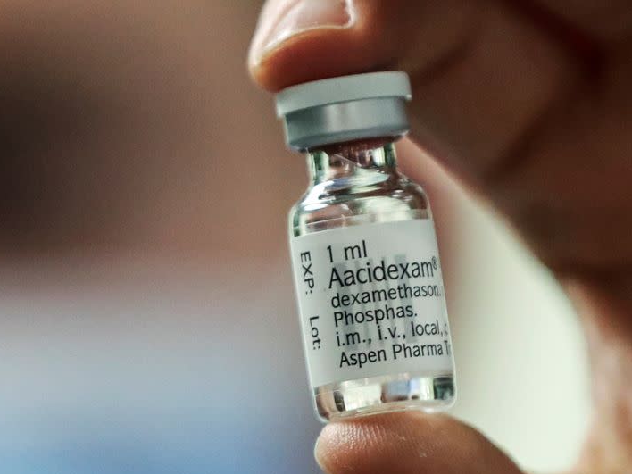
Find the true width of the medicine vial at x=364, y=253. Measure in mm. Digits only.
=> 16
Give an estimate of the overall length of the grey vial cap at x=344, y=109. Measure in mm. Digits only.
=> 14
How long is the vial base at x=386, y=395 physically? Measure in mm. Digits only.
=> 15
